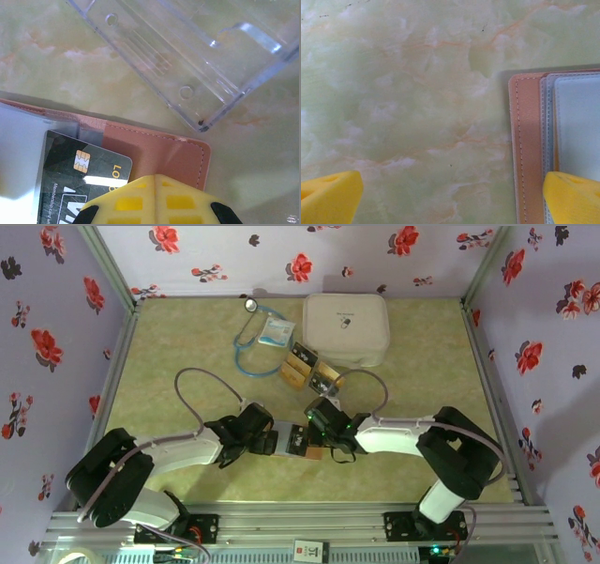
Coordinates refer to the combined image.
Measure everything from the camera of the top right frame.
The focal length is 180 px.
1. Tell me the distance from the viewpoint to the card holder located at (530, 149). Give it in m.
Depth: 0.095 m.
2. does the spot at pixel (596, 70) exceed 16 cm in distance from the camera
no
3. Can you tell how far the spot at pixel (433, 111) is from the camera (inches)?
Looks like 4.1 in.
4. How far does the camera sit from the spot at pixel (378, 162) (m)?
0.104 m from the camera.
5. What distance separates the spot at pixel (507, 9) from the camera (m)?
Roughly 0.109 m.
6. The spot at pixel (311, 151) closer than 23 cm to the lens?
yes
